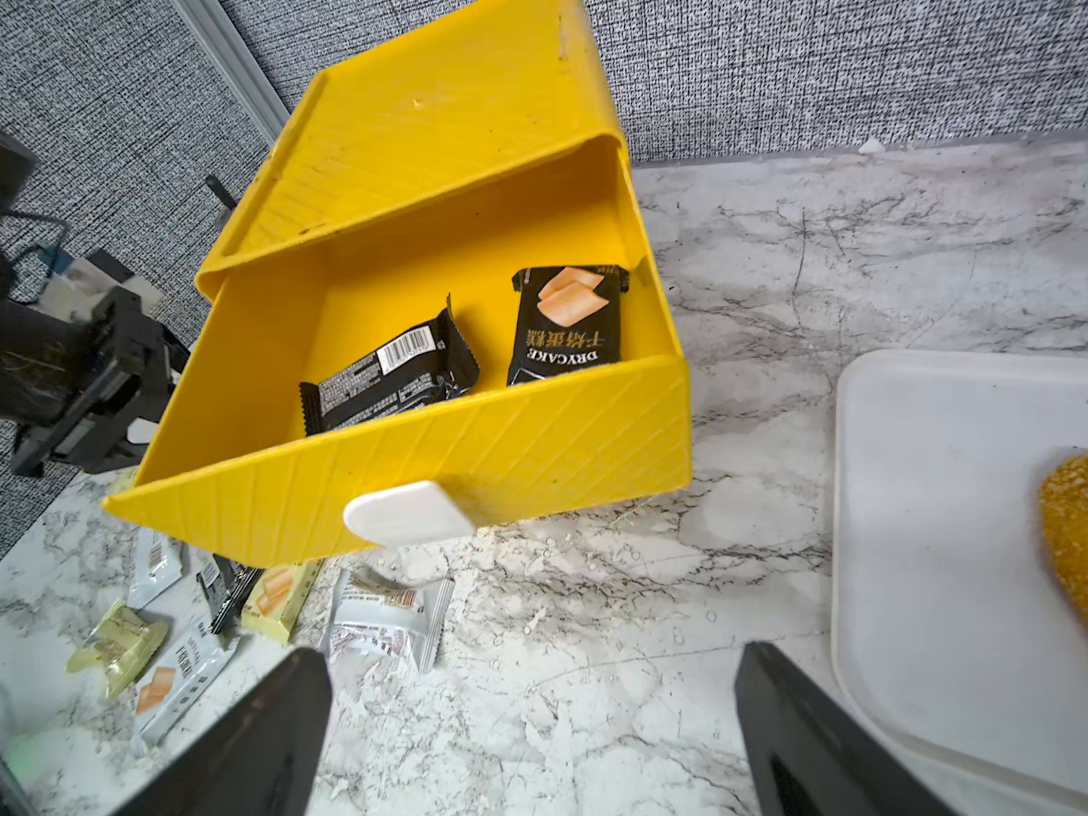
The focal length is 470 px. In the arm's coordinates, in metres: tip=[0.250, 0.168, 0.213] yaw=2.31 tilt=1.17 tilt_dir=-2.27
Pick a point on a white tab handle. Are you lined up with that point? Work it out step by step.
White tab handle: at (408, 514)
Where the gripper would land if lowered straight down: (652, 769)
Gap right in the image ~ -0.046 m
Gap up in the image ~ 0.047 m
Image right, in the arm's axes = (cos(yaw), sin(yaw)) = (cos(2.31), sin(2.31)) = (-0.674, 0.739)
Image up, in the arm's axes = (-sin(yaw), cos(yaw)) = (-0.739, -0.674)
Move = gap right * image right + gap up * image up = -0.046 * (-0.674, 0.739) + 0.047 * (-0.739, -0.674) = (-0.004, -0.066) m
Goal = tip + move = (0.250, 0.168) + (-0.004, -0.066) = (0.246, 0.102) m
Length of the move = sqrt((-0.004)**2 + (-0.066)**2) = 0.066 m
Lined up (within 0.02 m)? 0.066 >= 0.02, so no
